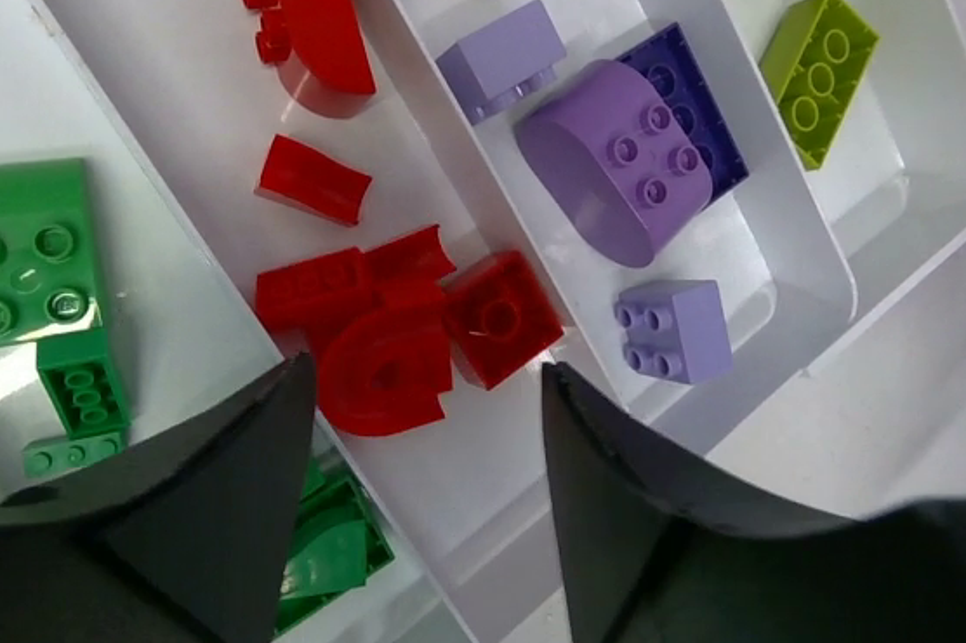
Prompt: can u tell if the tray at (942, 98) is left or right of gripper
Response: right

Prompt: By how much should the gripper move forward to bring its tips level with the tray at (942, 98)?
Response: 0.159 metres

